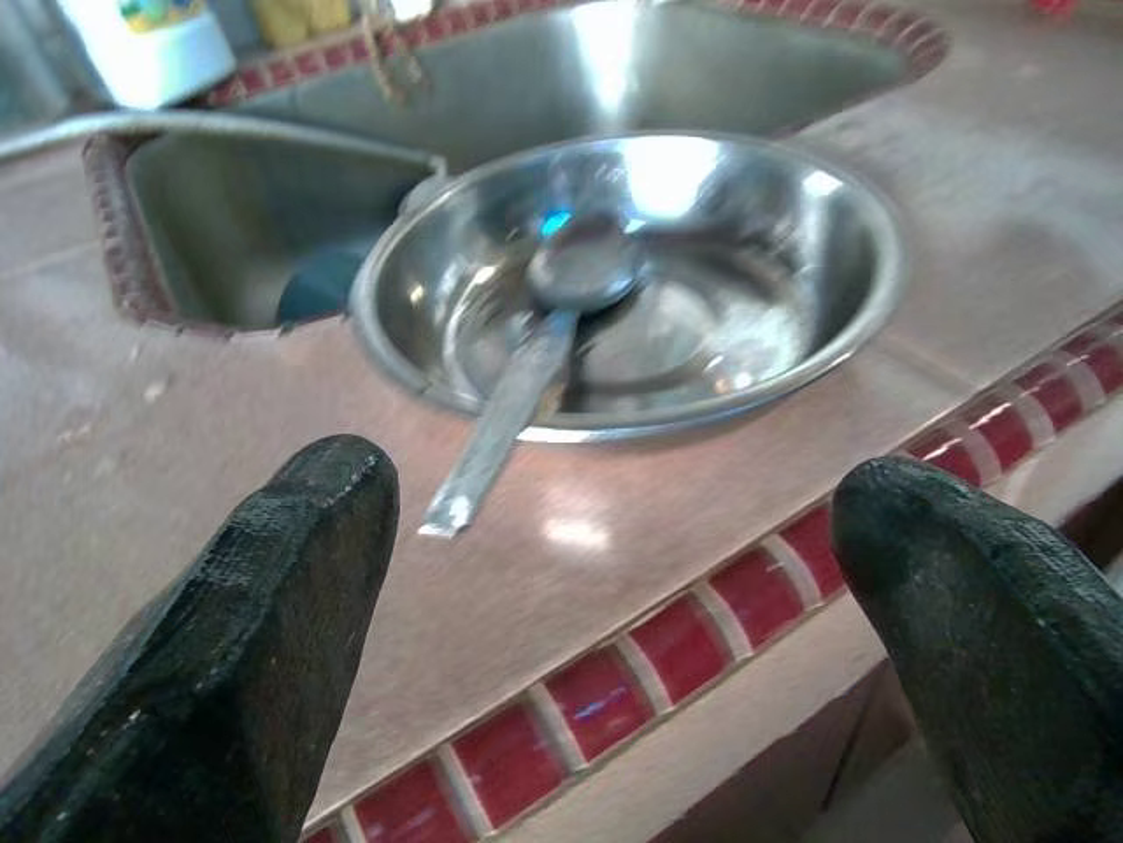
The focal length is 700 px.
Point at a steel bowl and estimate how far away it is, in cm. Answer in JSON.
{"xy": [774, 255], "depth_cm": 22.4}
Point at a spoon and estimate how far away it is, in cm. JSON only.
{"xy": [583, 271], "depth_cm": 22.9}
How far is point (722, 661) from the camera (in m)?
0.146
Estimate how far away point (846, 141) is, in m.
0.291
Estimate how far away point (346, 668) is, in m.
0.083
